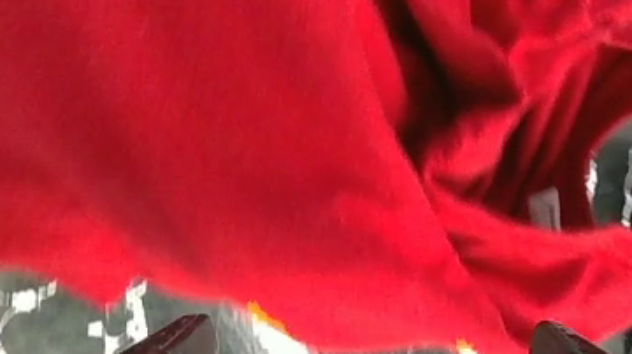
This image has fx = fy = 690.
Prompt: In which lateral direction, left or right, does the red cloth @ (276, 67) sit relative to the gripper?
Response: left

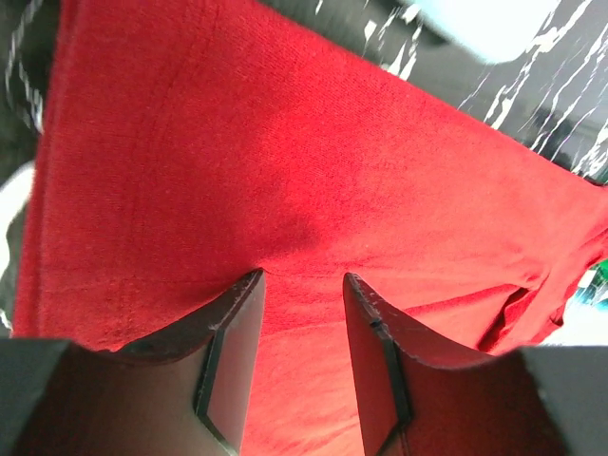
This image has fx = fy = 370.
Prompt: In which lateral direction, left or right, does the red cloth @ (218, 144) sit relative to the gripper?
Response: left

